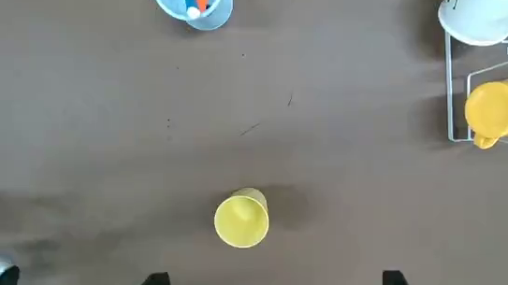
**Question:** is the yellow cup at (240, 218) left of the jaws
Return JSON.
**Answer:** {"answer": true}

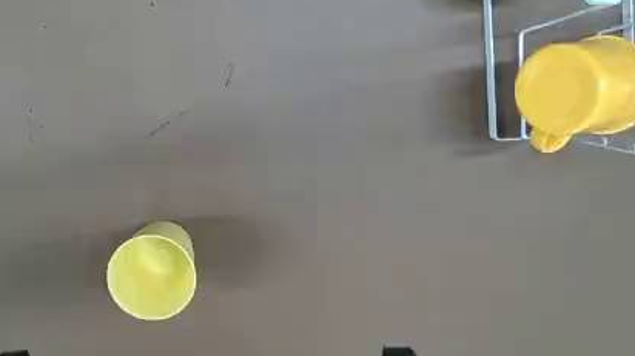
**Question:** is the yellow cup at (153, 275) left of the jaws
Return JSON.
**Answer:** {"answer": true}

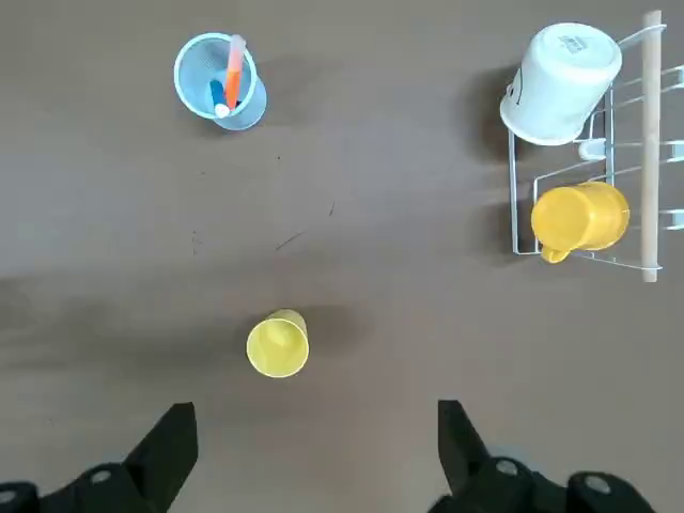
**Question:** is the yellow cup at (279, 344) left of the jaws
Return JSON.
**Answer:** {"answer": true}

